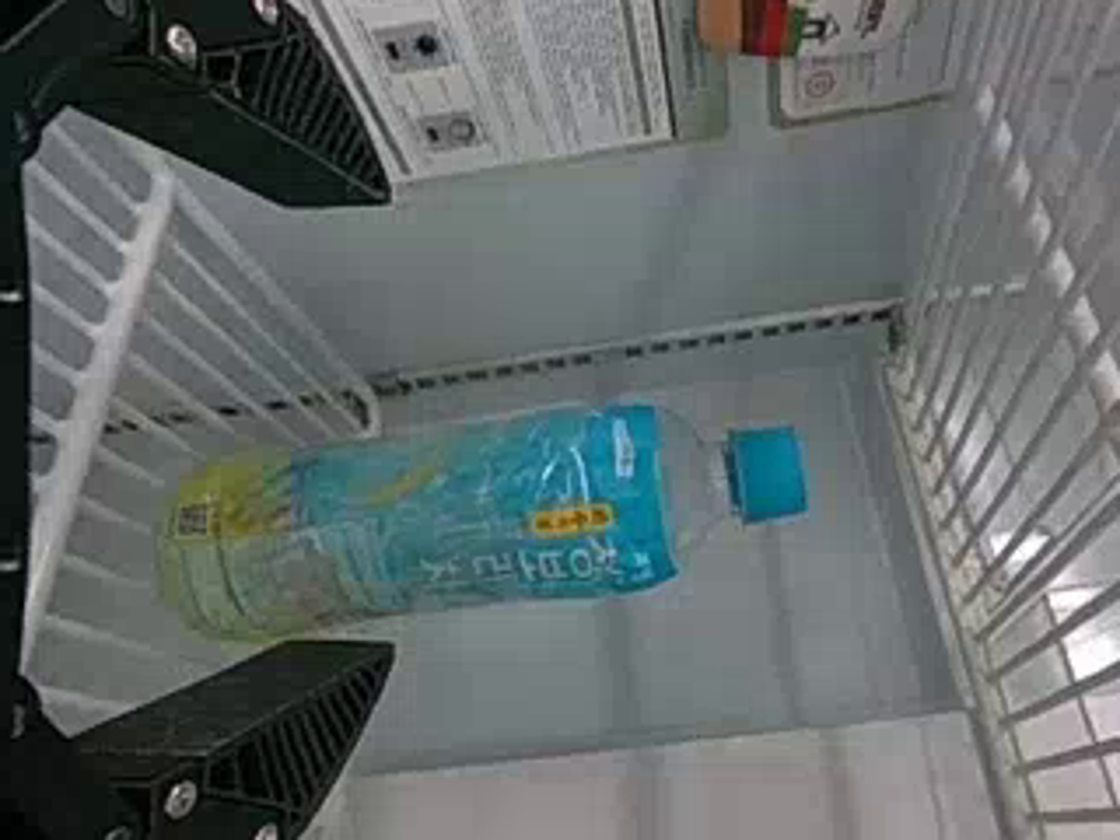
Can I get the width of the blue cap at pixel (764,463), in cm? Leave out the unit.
2.3
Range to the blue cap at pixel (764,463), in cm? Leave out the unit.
23.6
